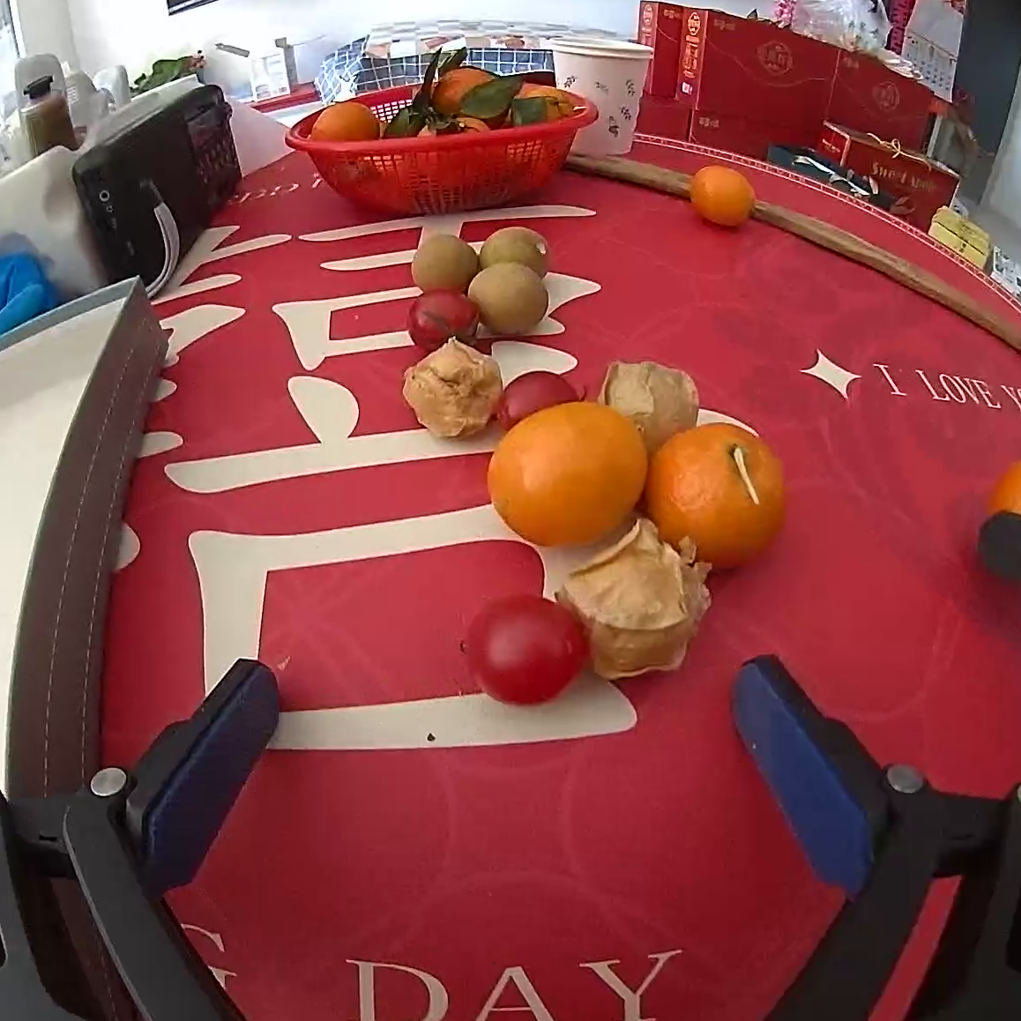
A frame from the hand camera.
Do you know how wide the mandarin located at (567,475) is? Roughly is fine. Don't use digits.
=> thirty-five millimetres
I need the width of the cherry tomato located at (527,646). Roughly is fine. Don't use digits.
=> twenty-two millimetres
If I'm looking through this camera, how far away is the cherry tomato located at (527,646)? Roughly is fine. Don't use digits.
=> ninety-seven millimetres
